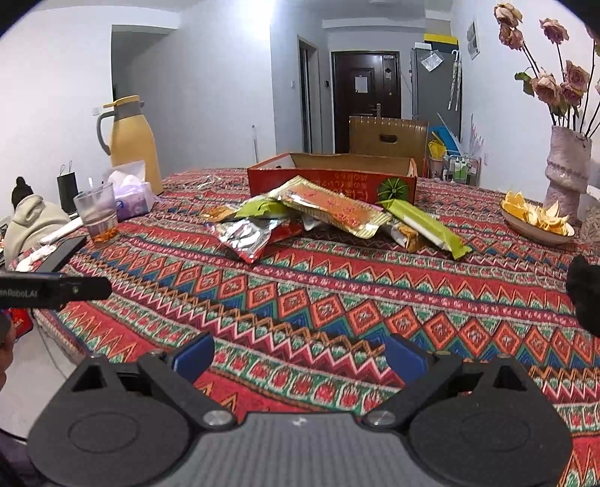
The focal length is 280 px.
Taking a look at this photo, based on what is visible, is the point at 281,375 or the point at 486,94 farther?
the point at 486,94

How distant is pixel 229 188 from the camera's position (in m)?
0.661

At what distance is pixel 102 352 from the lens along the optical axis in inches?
8.20

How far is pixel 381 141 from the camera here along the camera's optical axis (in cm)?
120.2

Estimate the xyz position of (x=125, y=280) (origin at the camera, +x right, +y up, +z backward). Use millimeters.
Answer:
(-233, -13, -319)

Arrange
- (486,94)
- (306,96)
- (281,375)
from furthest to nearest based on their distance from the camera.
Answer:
(306,96), (486,94), (281,375)

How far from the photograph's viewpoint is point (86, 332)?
231 millimetres

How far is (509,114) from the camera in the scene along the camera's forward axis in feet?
3.256

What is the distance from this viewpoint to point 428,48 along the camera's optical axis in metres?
1.987

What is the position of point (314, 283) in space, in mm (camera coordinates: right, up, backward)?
(14, -14, -296)

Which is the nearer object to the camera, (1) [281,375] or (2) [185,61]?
(1) [281,375]

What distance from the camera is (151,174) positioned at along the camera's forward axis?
660 mm

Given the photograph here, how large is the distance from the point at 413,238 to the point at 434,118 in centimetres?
289.4

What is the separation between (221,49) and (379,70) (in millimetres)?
2654

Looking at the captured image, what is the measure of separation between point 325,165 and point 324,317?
0.530 meters

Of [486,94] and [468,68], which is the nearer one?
[486,94]

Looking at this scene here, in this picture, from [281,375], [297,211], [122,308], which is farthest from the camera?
[297,211]

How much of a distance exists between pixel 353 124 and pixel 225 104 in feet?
7.152

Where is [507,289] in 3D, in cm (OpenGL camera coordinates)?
(24.1, -2.1, -26.0)

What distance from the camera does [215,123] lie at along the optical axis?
284.8 centimetres

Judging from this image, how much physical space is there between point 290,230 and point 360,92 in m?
4.716

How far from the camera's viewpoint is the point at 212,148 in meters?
3.043

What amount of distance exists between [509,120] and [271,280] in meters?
1.557
